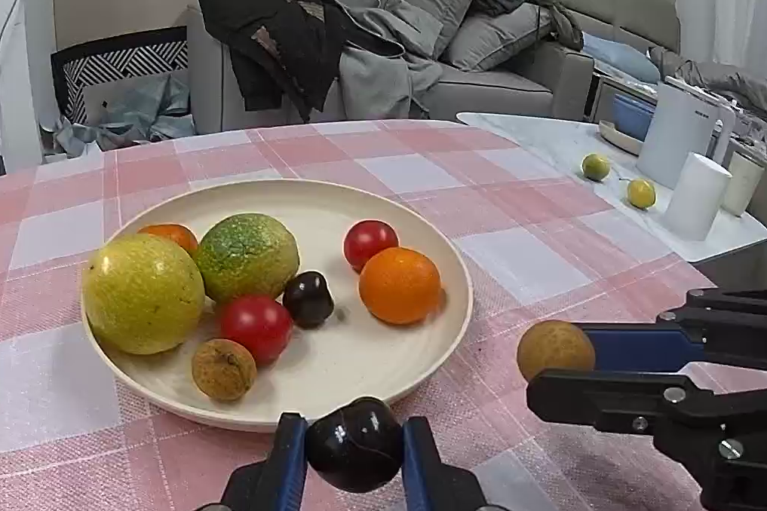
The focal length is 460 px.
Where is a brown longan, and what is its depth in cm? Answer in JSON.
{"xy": [223, 369], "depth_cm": 21.0}
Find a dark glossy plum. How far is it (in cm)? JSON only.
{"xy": [355, 445], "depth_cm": 11.6}
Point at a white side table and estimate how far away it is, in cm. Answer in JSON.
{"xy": [525, 134], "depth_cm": 104.5}
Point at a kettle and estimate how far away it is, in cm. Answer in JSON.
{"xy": [679, 134], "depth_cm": 85.9}
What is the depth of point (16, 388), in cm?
21.3
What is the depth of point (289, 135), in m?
0.539
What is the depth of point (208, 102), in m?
1.463
